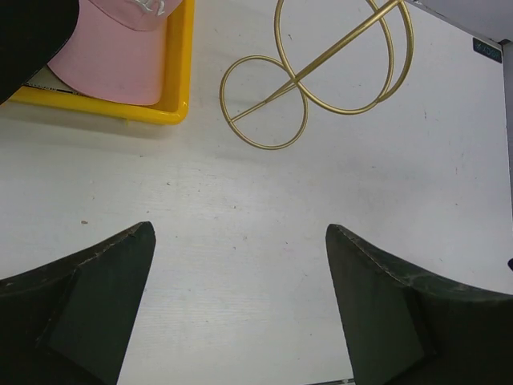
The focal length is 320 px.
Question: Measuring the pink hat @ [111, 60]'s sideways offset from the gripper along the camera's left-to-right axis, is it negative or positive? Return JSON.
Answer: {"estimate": "negative"}

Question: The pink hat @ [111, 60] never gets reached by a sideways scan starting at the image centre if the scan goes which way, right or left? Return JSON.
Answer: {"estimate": "right"}

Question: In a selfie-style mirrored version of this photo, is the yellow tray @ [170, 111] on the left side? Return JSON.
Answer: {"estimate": "no"}

